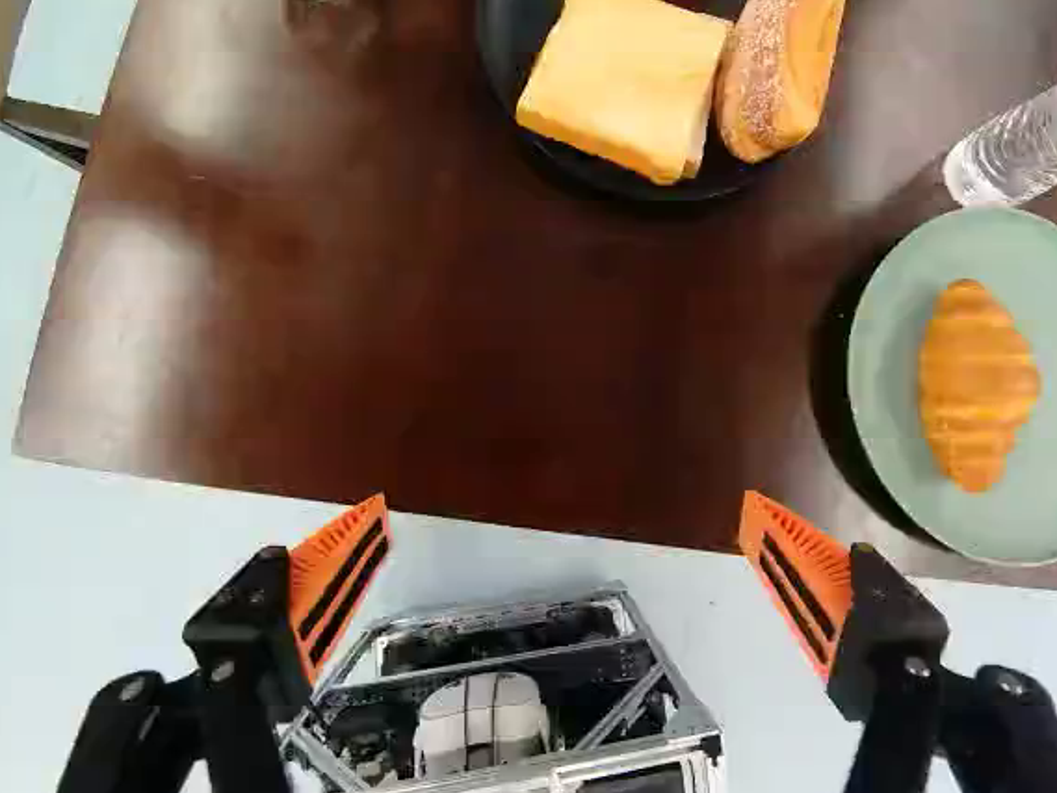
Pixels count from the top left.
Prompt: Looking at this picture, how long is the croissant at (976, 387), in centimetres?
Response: 11.1 cm

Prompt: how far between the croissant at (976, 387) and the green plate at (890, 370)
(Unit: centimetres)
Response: 4.8 cm

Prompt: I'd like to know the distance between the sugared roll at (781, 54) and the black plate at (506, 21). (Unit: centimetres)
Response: 18.5 cm

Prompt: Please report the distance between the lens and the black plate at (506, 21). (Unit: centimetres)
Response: 30.6 cm

